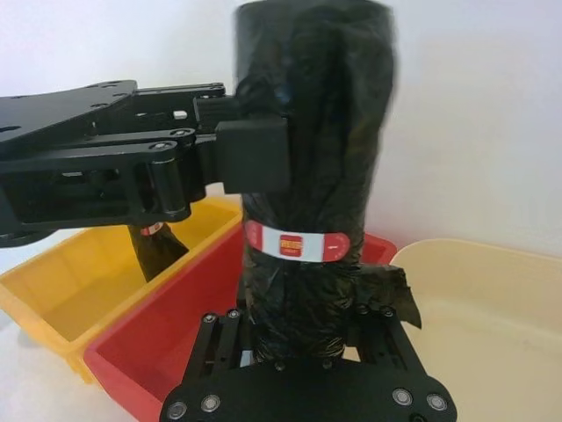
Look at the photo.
quick check: the garbage bag @ (320, 122) or the spot at (99, 392) closer to cam? Tell me briefly.
Answer:
The garbage bag @ (320, 122), I think.
Who's closer to the camera, the spot at (112, 144) or the spot at (467, 389)? Answer in a sentence.
Answer:
That would be the spot at (112, 144).
Order the spot at (513, 72) and the spot at (42, 197) by distance to the camera: which is closest? Tell me briefly.
Answer:
The spot at (42, 197), it seems.
What's the camera depth reading for the spot at (507, 404)? Tell me briefly.
Answer:
Estimated at 27.2 centimetres.
